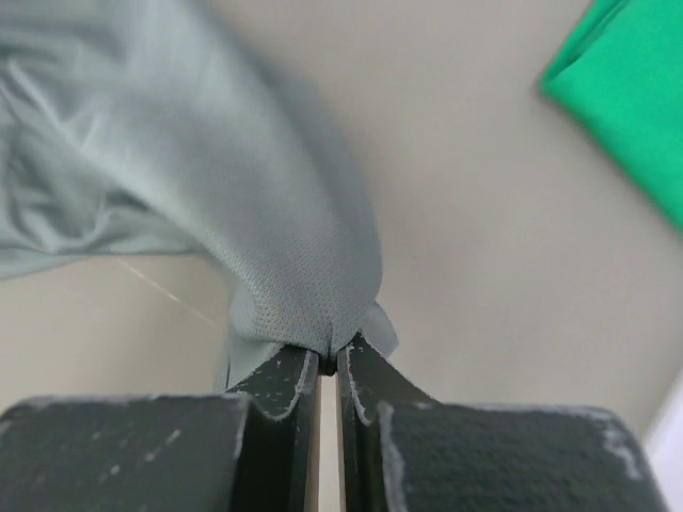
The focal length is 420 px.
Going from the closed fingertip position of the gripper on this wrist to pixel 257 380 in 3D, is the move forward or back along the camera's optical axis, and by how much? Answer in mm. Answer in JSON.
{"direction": "back", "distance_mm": 67}

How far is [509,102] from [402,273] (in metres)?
0.165

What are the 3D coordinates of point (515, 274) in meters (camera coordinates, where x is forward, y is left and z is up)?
(0.337, -0.141, -0.012)

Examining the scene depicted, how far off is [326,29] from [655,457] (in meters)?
0.446

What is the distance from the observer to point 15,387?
11.35 inches

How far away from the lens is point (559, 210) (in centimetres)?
34.3

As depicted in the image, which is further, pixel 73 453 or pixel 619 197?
pixel 619 197

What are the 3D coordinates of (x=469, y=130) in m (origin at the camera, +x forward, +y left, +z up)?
(0.333, -0.102, 0.103)

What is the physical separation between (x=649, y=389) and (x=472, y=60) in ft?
1.035

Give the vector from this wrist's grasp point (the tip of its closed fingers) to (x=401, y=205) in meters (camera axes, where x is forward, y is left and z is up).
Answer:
(0.176, -0.051, 0.062)

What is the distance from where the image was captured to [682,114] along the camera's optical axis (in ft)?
1.071

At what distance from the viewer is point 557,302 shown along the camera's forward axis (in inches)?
13.47

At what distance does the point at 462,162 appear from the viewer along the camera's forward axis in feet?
1.088

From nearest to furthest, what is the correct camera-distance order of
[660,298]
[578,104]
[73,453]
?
[73,453]
[578,104]
[660,298]

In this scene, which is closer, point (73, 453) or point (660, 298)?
point (73, 453)

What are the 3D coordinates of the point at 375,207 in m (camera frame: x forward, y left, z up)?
(0.322, -0.026, 0.040)

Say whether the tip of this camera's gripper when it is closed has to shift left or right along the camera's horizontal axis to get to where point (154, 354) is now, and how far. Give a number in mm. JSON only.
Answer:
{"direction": "left", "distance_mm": 132}

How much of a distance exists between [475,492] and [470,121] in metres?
0.342

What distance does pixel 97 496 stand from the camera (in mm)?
29

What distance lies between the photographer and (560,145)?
1.127ft

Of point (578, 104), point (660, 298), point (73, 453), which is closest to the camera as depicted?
point (73, 453)

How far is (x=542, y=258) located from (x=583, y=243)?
39 millimetres

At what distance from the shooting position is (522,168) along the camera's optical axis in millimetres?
339

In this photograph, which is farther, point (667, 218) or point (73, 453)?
point (667, 218)

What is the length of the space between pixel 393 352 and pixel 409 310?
0.113 feet

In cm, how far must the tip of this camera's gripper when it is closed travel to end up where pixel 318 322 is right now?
3.0

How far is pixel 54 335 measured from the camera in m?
0.291
